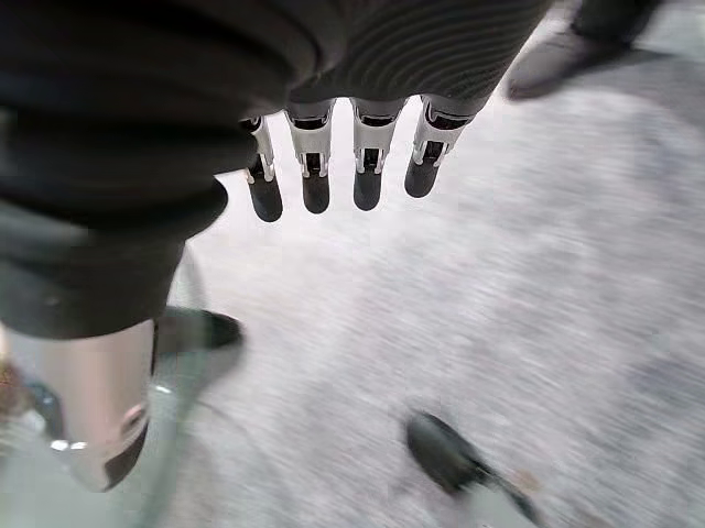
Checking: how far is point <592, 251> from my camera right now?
61 centimeters
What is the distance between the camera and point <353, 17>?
7 centimeters
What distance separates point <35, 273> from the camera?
5 centimeters
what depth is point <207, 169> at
6 centimeters
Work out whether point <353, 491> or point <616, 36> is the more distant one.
Point <616, 36>
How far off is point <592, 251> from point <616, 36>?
51 centimeters
